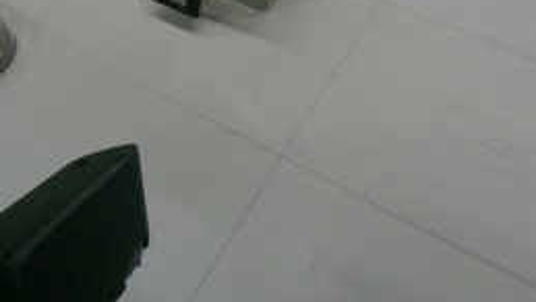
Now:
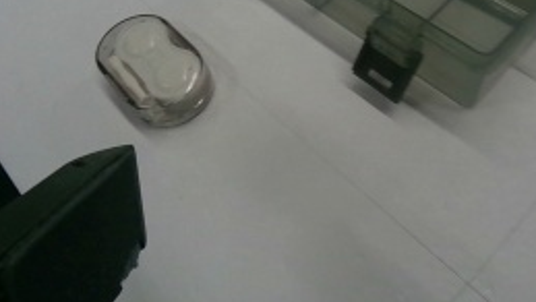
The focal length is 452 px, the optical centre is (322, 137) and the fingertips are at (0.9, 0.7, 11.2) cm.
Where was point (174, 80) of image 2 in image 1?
out of view
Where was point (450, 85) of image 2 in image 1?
out of view
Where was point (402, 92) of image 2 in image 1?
[198, 6]
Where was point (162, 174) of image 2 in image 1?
out of view
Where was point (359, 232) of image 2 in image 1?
[178, 138]
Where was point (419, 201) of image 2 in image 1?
[230, 99]
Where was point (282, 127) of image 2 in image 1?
[92, 64]
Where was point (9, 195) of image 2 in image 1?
out of view
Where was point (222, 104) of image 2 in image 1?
[28, 56]
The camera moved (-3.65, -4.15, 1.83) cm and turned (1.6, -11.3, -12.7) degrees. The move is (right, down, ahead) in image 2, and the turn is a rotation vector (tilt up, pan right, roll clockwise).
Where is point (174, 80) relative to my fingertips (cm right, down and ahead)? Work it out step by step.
In image 1: out of view, so can't triangulate
Estimated depth ≈ 20.6 cm
Right of the camera = (x - centre x) × depth / focal length = (174 - 322) × 20.6 / 452 = -6.7 cm
Down from the camera = (y - centre y) × depth / focal length = (80 - 137) × 20.6 / 452 = -2.6 cm
Offset = (right, down, depth) - fingertips = (-6.7, -2.6, 20.6) - (0.9, 0.7, 11.2) = (-7.6, -3.3, 9.4) cm
Would closing now pinch that exact spot? no
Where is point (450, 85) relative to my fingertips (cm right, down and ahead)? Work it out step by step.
In image 1: out of view, so can't triangulate
Estimated depth ≈ 19.3 cm
Right of the camera = (x - centre x) × depth / focal length = (450 - 322) × 19.3 / 452 = 5.5 cm
Down from the camera = (y - centre y) × depth / focal length = (85 - 137) × 19.3 / 452 = -2.2 cm
Offset = (right, down, depth) - fingertips = (5.5, -2.2, 19.3) - (0.9, 0.7, 11.2) = (4.6, -2.9, 8.1) cm
Would closing now pinch that exact spot? no
